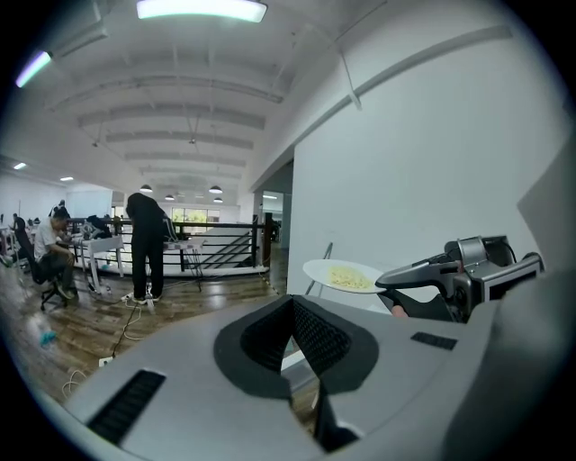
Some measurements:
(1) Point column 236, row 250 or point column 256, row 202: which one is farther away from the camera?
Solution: point column 256, row 202
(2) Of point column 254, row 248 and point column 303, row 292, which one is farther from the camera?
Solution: point column 254, row 248
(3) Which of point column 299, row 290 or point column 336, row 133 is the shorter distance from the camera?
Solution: point column 336, row 133
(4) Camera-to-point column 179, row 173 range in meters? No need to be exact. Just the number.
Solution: 4.1
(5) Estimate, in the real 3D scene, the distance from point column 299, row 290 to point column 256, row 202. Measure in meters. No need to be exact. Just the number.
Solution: 3.4
